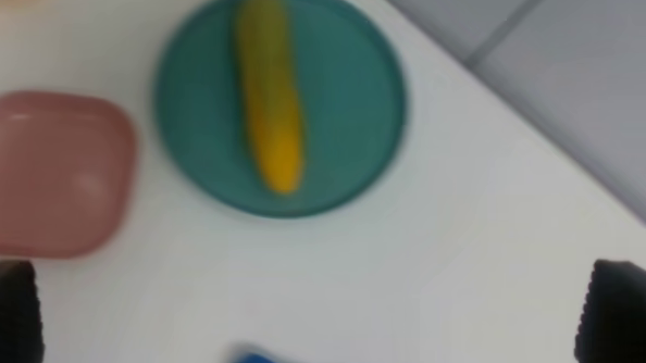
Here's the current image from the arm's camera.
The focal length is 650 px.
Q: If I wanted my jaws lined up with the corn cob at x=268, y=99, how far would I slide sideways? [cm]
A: 2.6 cm to the left
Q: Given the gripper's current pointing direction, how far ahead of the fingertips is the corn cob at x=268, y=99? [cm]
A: approximately 42.1 cm
